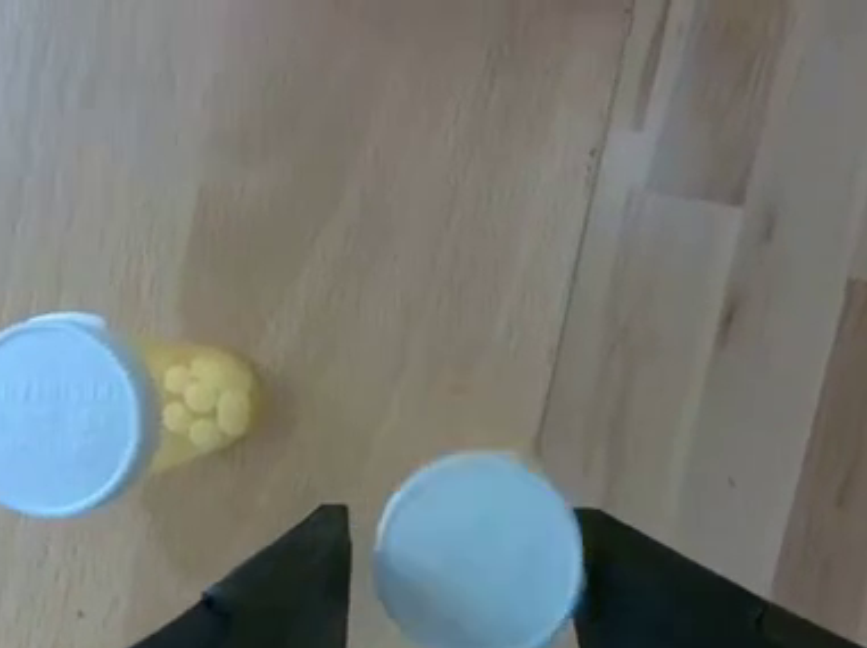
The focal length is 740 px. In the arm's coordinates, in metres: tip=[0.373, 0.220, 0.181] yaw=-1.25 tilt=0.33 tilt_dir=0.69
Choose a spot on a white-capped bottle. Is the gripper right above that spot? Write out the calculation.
White-capped bottle: at (474, 558)
Spot straight below the gripper: (473, 544)
Error right in the image ≈ 0.001 m
Error up in the image ≈ 0.002 m
Image right, in the arm's axes = (cos(yaw), sin(yaw)) = (cos(-1.25), sin(-1.25)) = (0.315, -0.949)
Image up, in the arm's axes = (-sin(yaw), cos(yaw)) = (0.949, 0.315)
Move = error right × image right + error up × image up = 0.001 × (0.315, -0.949) + 0.002 × (0.949, 0.315) = (0.002, 0.000) m
Goal = tip + move = (0.373, 0.220) + (0.002, 0.000) = (0.375, 0.220) m
Distance to move = √(0.002² + 0.000²) = 0.002 m
Lined up (within 0.02 m)? 0.002 < 0.02, so yes
